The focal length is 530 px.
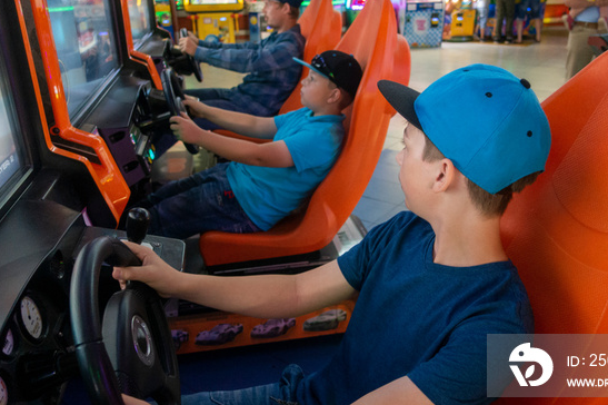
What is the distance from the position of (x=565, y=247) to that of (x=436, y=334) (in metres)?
0.28

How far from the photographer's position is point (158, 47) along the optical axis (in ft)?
12.8

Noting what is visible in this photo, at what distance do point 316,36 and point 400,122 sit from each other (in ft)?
6.67

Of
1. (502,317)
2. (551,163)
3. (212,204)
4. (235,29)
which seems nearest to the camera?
(502,317)

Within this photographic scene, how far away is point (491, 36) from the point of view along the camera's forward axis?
34.1ft

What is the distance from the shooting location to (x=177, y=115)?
80.9 inches

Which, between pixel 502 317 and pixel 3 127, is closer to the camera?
pixel 502 317

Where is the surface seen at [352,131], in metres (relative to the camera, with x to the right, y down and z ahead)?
(0.18, -0.26, 1.92)

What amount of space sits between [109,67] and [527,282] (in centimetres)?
248

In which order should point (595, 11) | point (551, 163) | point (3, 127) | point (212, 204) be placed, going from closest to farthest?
point (551, 163), point (3, 127), point (212, 204), point (595, 11)

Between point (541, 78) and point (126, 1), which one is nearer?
point (126, 1)

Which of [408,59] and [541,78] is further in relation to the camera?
[541,78]

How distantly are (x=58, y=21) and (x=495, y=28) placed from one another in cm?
948

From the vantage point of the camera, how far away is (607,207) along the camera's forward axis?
86 centimetres

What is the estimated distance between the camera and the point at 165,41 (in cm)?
409

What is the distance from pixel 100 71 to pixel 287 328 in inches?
62.2

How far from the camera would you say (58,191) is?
1411 millimetres

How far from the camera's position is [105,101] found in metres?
2.28

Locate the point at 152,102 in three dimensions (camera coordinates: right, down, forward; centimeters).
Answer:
(-71, -47, 249)

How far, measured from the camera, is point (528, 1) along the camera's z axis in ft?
32.1

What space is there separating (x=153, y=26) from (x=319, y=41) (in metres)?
1.92

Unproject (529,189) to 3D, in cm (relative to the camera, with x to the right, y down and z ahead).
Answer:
(46, -3, 106)

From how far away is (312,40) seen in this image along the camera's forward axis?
3.32 m
